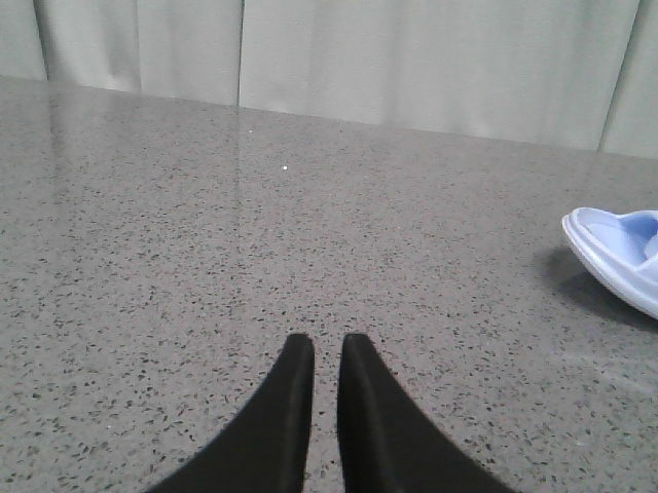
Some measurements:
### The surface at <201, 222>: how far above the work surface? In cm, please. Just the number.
0.0

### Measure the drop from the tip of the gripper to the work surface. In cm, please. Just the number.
7.5

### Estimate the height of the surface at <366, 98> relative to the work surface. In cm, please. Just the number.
2.7

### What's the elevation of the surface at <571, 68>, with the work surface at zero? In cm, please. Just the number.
8.8

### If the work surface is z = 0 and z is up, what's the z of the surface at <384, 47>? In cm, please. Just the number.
8.7

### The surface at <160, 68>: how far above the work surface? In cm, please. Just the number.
3.3

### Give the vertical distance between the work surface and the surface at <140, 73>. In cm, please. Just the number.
2.4

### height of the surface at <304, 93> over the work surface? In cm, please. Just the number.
2.5

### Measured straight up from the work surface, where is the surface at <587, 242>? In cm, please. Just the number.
3.3

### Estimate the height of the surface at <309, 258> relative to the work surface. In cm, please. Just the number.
0.0

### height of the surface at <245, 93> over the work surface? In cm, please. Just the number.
1.6

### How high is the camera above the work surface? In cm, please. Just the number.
15.6

